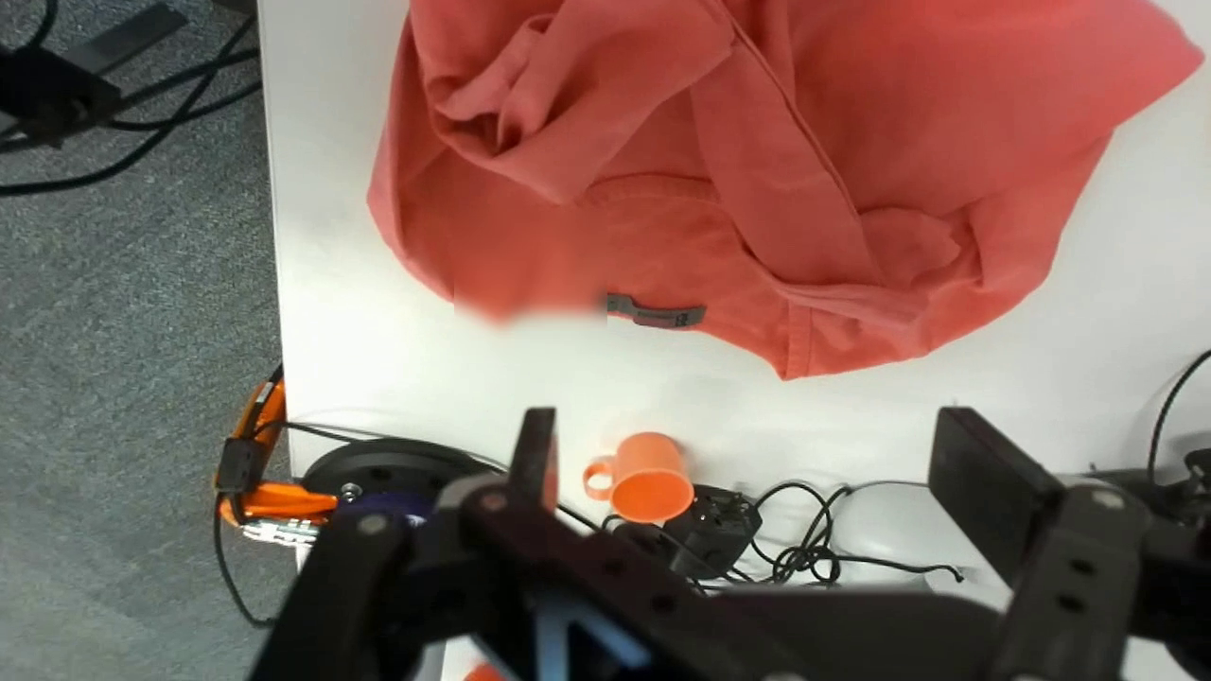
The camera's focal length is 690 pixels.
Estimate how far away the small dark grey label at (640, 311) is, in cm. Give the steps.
Physical span ≈ 5.9 cm
Edge pixels: (605, 306), (701, 320)
Span in the image = √((701 − 605)² + (320 − 306)²) = 97 px
Depth = focal length × physical span / span in the image = 690 × 5.9 / 97 = 42.0 cm
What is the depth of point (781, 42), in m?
0.287
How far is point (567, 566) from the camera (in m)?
0.091
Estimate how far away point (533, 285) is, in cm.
40.6
